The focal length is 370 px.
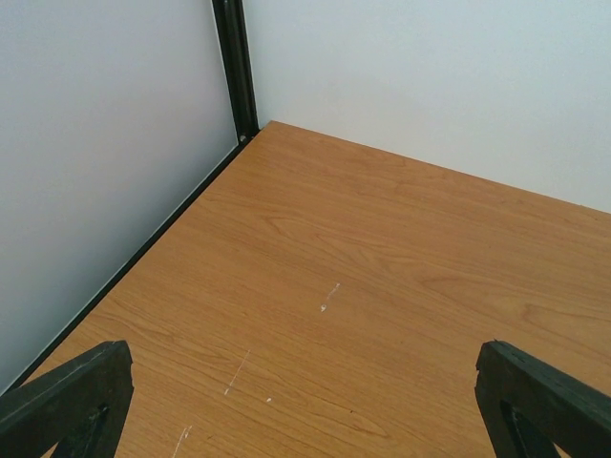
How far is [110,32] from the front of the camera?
384mm

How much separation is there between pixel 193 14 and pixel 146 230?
0.292 metres

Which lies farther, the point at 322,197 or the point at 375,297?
the point at 322,197

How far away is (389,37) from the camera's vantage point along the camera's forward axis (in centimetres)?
45.1

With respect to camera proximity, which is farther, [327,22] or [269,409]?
[327,22]

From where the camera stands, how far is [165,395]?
1.119 ft

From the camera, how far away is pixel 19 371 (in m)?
0.412

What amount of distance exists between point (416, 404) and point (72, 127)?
431 millimetres

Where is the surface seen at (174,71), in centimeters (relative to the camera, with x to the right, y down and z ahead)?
(-16.4, -20.6, 47.7)

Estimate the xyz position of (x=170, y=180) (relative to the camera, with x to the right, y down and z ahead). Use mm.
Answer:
(-189, -72, 535)

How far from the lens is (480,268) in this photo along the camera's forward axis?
427mm

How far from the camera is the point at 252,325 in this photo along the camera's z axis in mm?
385

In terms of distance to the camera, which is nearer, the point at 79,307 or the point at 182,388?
the point at 182,388

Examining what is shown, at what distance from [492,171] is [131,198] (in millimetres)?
485

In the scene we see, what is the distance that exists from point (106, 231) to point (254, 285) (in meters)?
0.204

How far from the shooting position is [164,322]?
1.277ft

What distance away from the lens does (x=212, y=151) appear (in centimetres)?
60.2
